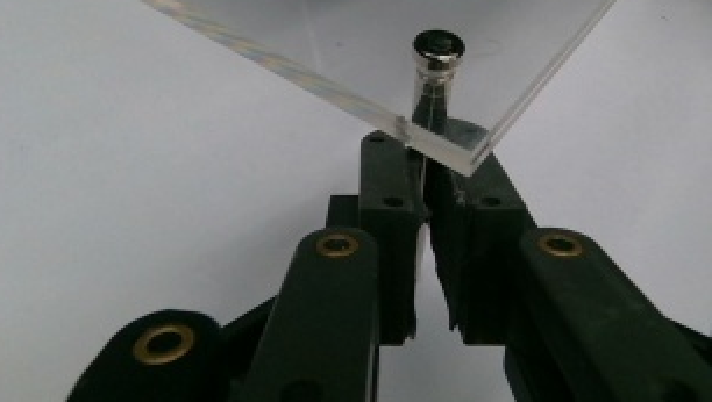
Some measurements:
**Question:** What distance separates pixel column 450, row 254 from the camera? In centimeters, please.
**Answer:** Approximately 9 cm.

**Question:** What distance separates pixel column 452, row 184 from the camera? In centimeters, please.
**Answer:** Approximately 9 cm.

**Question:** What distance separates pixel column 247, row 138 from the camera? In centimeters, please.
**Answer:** Approximately 15 cm.

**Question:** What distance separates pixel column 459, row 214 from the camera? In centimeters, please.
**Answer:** Approximately 8 cm.

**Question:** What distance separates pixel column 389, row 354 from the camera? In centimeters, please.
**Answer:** Approximately 12 cm.

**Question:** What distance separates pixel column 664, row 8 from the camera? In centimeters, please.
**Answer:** Approximately 22 cm.

